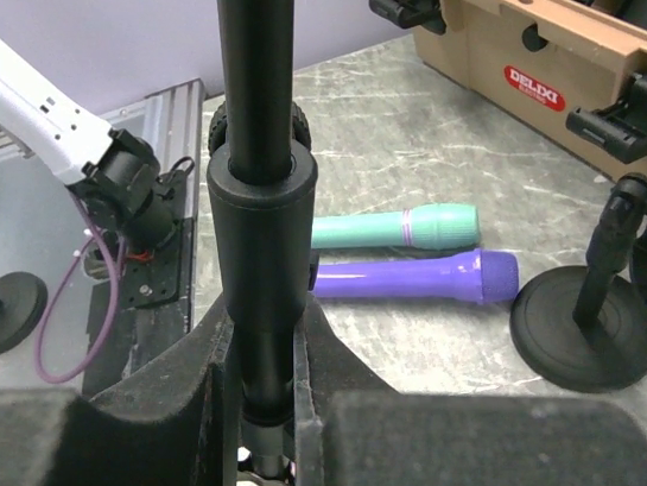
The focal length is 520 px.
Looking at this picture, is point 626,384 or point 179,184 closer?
point 626,384

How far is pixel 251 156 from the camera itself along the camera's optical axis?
0.081 metres

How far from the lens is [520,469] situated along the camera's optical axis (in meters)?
0.032

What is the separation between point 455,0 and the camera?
0.517 m

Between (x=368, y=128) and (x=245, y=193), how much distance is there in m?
0.580

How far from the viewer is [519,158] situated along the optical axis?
22.06 inches

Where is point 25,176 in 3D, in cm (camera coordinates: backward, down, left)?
(-77.5, -10.4, 46.7)

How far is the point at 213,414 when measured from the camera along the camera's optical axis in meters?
0.079

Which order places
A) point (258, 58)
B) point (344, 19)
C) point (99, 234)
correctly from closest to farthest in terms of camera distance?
point (258, 58) < point (99, 234) < point (344, 19)

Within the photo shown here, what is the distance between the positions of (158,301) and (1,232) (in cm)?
32.6

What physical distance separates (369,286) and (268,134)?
41.4cm

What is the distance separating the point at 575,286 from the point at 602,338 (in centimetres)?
4.8

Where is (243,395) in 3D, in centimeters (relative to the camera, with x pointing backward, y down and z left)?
(-12.3, 3.6, 1.9)

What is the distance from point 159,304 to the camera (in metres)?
0.565

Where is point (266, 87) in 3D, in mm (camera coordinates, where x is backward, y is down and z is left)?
(-73, -22, 8)

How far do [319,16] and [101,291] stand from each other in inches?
19.06

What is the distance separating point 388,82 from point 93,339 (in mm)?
484

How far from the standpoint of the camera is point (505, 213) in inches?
20.77

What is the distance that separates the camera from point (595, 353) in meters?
0.416

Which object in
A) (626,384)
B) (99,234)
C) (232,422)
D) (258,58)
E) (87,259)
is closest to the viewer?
(258,58)

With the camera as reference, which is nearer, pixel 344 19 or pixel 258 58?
pixel 258 58

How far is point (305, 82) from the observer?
0.730 metres

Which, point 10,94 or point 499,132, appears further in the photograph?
point 499,132
